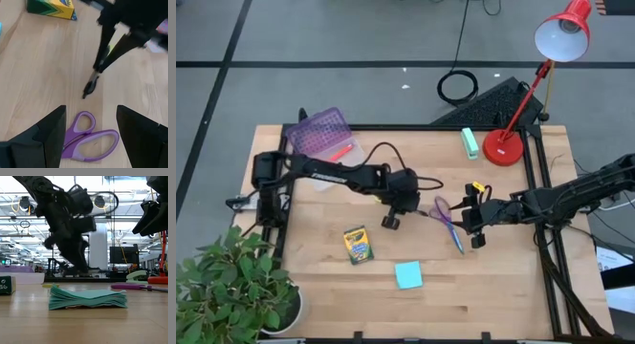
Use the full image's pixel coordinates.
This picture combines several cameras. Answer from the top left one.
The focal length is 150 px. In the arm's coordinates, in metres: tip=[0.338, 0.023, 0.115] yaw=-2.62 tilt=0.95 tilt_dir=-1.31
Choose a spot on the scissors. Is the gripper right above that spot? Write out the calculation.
Scissors: at (87, 137)
Where the gripper would land: (52, 142)
Error right in the image ≈ 0.053 m
Error up in the image ≈ 0.011 m
Image right, in the arm's axes = (cos(yaw), sin(yaw)) = (cos(-2.62), sin(-2.62)) = (-0.867, -0.498)
Image up, in the arm's axes = (-sin(yaw), cos(yaw)) = (0.498, -0.867)
Move = error right * image right + error up * image up = 0.053 * (-0.867, -0.498) + 0.011 * (0.498, -0.867) = (-0.040, -0.036) m
New position = tip + move = (0.338, 0.023) + (-0.040, -0.036) = (0.298, -0.013) m
Length of the move = sqrt((-0.040)^2 + (-0.036)^2) = 0.054 m
Lined up (within 0.02 m)? 0.054 >= 0.02, so no
